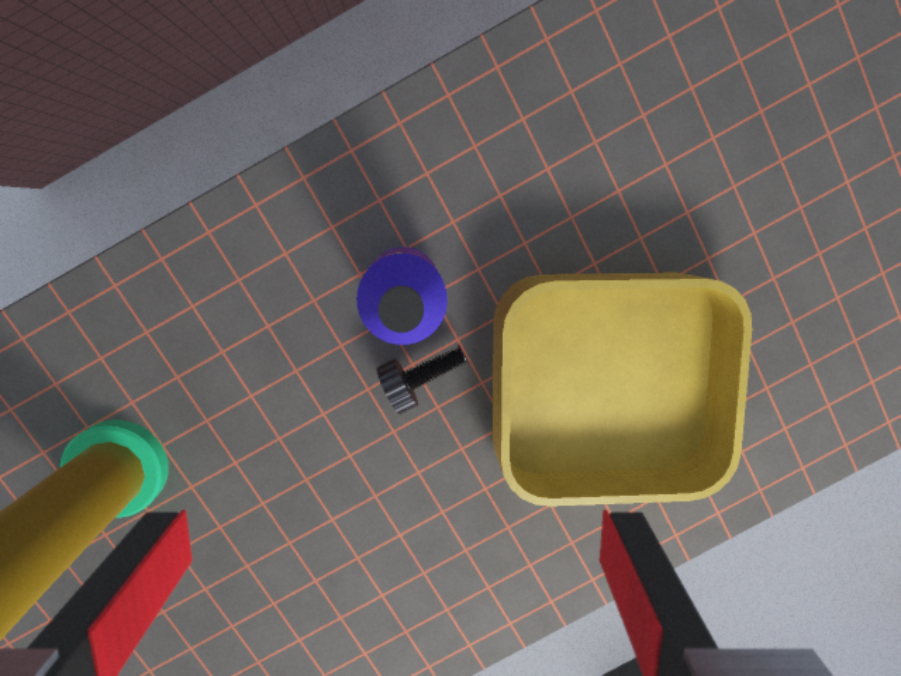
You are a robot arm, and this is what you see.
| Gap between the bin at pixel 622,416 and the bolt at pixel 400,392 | 26 millimetres |
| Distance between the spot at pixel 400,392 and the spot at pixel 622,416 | 224 millimetres |
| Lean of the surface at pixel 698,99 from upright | 90° |
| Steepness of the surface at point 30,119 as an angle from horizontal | 90° |
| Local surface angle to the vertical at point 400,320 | 90° |
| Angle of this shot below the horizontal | 78° |
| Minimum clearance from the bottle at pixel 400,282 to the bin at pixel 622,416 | 55 millimetres |
